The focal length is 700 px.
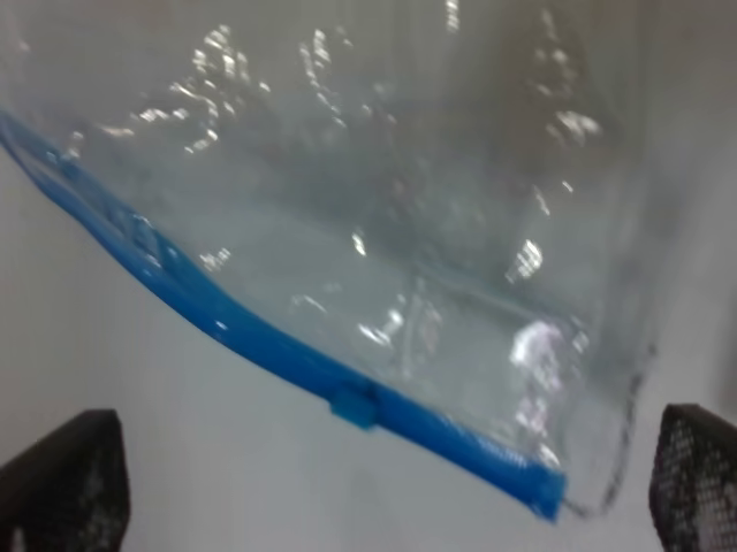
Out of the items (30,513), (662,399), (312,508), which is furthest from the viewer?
(312,508)

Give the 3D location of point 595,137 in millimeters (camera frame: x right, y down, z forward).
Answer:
(48, -30, 151)

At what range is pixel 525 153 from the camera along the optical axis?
0.161 m

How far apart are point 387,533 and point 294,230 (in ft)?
0.291

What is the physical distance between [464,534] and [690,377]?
67mm

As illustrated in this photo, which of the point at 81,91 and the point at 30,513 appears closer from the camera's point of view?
the point at 30,513

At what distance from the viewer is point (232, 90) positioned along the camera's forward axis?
0.227m

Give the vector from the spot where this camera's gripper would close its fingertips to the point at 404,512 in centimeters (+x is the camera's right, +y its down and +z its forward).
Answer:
(0.6, 3.1, 6.2)

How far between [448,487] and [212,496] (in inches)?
3.80

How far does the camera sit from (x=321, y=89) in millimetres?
201

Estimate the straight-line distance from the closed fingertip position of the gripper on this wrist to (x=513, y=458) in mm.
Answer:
54

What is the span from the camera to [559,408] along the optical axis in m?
0.156

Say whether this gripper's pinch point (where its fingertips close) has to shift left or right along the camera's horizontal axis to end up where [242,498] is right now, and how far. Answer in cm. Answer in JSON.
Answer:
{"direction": "left", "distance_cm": 4.3}

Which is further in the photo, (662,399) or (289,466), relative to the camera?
(289,466)

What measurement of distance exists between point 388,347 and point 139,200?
12.7cm

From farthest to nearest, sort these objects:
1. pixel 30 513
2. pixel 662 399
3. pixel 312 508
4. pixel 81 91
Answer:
pixel 81 91
pixel 312 508
pixel 662 399
pixel 30 513

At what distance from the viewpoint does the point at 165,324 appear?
0.253 meters

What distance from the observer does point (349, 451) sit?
195 mm

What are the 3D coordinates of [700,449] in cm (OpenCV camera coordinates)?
(5.1, 2.7, 11.0)

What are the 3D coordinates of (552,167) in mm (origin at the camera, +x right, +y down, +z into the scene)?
(40, -25, 157)

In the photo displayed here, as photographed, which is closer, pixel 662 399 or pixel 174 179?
pixel 662 399

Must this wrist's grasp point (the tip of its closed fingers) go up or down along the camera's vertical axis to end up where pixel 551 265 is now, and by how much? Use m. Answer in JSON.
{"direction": "up", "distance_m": 0.033}

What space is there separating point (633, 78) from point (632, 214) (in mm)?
28

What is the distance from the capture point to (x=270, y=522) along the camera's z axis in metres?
0.216

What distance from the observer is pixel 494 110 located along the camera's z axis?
6.56 inches

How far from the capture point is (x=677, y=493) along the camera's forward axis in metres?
0.118

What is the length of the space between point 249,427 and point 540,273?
4.38 inches
